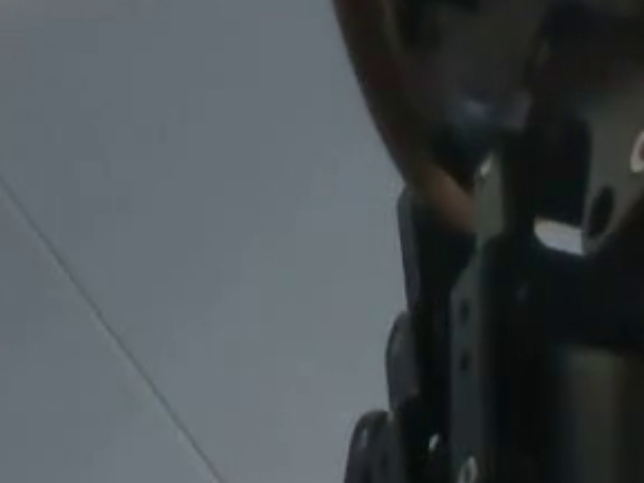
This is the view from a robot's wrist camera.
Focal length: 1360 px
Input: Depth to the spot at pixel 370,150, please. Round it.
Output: About 48 in.
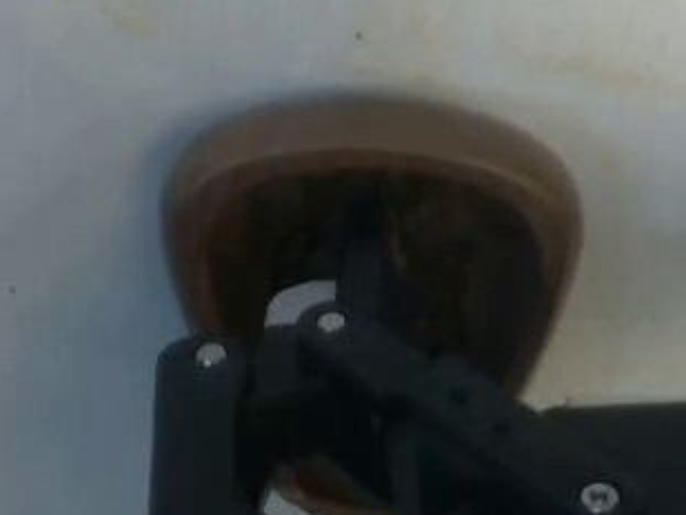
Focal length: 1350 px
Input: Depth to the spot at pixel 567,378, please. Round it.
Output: About 11 in.
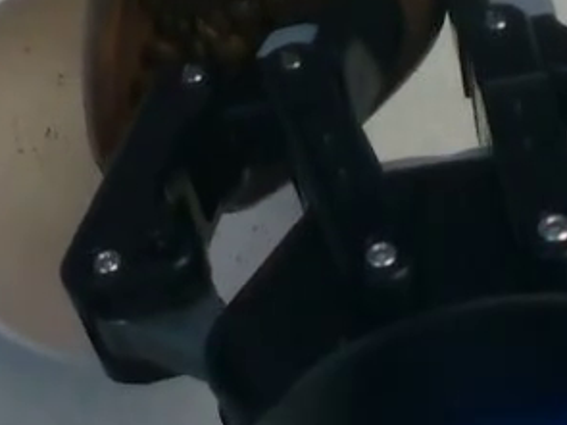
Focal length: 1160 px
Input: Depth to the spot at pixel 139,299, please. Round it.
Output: About 6 in.
